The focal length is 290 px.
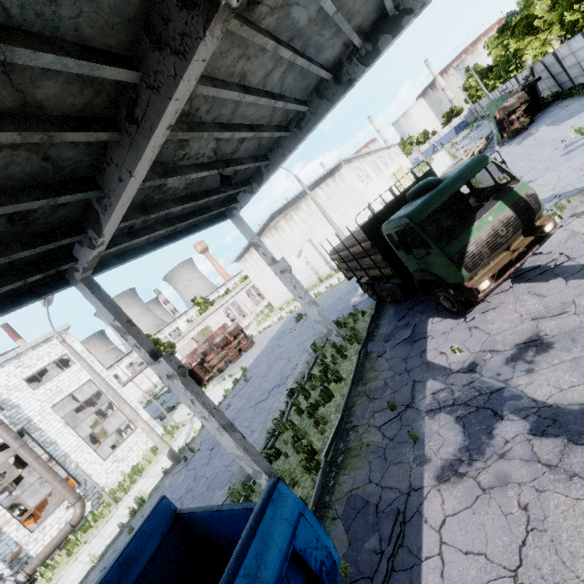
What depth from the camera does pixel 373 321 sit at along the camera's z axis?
523 inches

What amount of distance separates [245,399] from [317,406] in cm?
757

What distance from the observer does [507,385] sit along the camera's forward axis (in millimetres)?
5938

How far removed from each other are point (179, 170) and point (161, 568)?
24.8ft

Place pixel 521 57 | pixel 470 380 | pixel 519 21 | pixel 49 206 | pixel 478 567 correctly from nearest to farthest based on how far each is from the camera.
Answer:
pixel 478 567
pixel 49 206
pixel 470 380
pixel 519 21
pixel 521 57

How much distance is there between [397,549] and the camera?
15.8 ft

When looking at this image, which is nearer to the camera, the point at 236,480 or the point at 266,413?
the point at 236,480

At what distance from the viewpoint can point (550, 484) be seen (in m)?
4.16

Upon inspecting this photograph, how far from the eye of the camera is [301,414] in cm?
1065

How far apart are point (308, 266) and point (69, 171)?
27.2 meters

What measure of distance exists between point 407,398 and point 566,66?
110 feet

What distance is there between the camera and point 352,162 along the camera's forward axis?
94.6ft

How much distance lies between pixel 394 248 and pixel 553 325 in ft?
14.2

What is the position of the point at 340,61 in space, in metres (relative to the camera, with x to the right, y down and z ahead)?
(1.49, -7.03, 8.91)

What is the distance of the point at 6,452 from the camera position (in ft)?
95.0

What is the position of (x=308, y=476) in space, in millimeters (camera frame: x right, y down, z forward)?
(446, 4880, 7711)

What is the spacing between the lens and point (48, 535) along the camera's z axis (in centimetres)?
1684

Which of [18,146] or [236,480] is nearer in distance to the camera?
[18,146]

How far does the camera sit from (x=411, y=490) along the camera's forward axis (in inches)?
216

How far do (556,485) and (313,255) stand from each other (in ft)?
90.1

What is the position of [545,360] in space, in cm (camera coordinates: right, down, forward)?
(505, 137, 582)

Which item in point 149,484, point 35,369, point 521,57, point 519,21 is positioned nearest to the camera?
point 149,484
